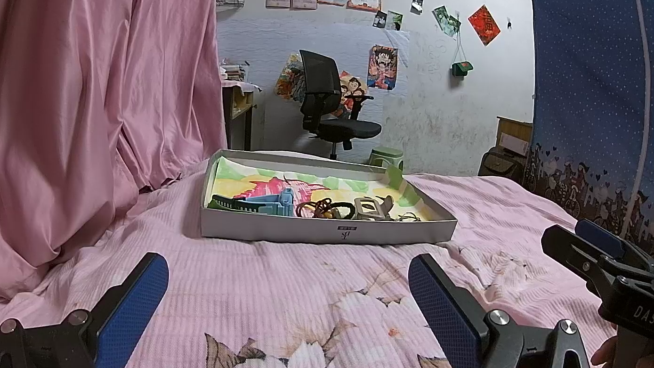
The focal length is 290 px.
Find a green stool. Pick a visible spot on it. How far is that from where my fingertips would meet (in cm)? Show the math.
Where the fingertips would meet: pixel (288, 248), depth ≈ 13.1 cm
Green stool: pixel (381, 156), depth ≈ 215.4 cm
Forward = object depth - fingertip depth = 215.4 - 13.1 = 202.3 cm
Right of the fingertips ≈ 71.0 cm
Down from the fingertips ≈ -16.2 cm
Straight-line distance = sqrt(forward^2 + right^2 + down^2) = sqrt(202.3^2 + 71.0^2 + (-16.2)^2) = 215.0 cm
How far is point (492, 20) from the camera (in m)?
2.02
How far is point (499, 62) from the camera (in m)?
2.13
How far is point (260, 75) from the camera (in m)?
2.17
